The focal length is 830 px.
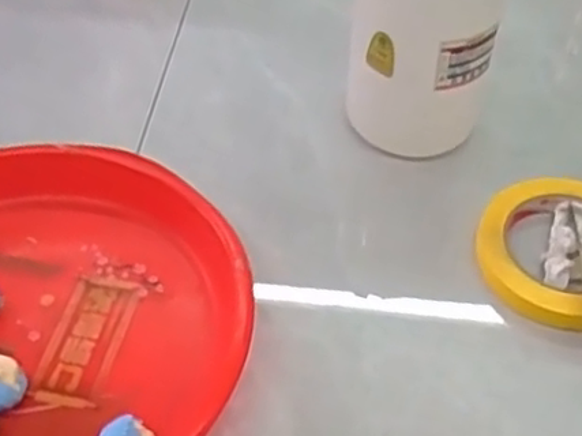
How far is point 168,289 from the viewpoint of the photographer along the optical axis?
0.497 metres

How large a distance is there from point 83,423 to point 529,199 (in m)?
0.305

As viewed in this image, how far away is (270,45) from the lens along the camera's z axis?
2.139ft

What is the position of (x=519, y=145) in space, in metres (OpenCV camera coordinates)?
(0.164, -0.052, 0.589)

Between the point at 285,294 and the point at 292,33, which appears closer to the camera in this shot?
the point at 285,294

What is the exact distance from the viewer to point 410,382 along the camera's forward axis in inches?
18.12

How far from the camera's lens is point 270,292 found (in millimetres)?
493

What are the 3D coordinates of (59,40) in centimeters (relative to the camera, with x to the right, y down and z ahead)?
(-18.2, -14.0, 65.8)

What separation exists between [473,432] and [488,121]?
0.815 ft

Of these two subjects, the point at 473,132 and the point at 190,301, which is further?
the point at 473,132

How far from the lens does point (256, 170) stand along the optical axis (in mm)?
570

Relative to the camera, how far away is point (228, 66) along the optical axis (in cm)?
63.1

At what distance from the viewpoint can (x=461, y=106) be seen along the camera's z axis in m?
0.564

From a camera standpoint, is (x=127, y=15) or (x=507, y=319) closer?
(x=507, y=319)

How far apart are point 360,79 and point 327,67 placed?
0.233 feet

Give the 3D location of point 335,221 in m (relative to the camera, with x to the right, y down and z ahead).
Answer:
(0.030, 0.002, 0.547)

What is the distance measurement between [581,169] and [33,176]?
36.6 cm

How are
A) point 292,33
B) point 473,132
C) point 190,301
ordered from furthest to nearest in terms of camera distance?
point 292,33, point 473,132, point 190,301

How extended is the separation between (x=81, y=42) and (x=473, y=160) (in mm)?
322

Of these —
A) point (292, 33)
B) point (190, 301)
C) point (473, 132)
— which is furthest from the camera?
point (292, 33)

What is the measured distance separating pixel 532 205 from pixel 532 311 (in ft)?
0.282

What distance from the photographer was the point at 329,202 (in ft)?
1.827

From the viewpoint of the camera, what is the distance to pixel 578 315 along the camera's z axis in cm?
47.6
